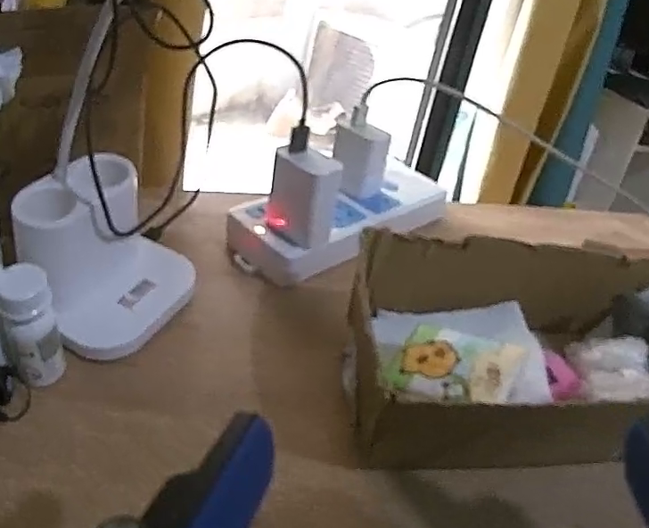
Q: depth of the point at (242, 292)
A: The point at (242, 292) sits about 0.361 m away.
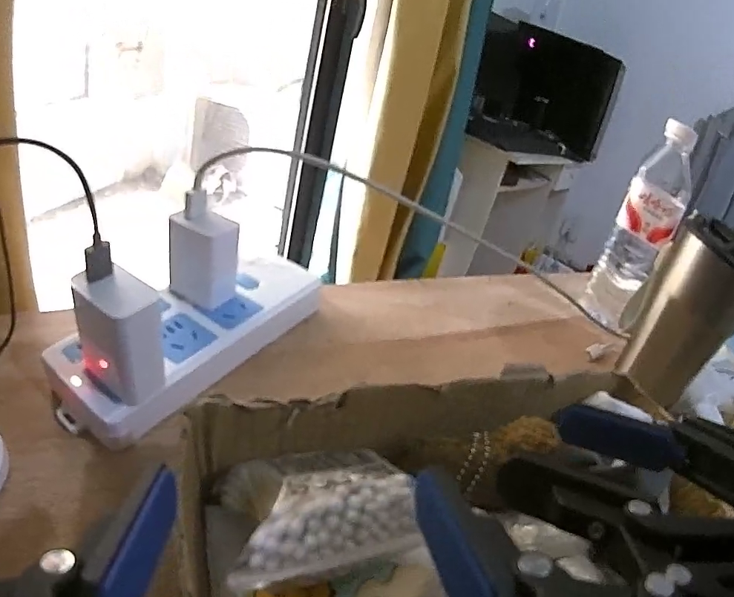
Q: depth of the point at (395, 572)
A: The point at (395, 572) sits about 0.136 m away.
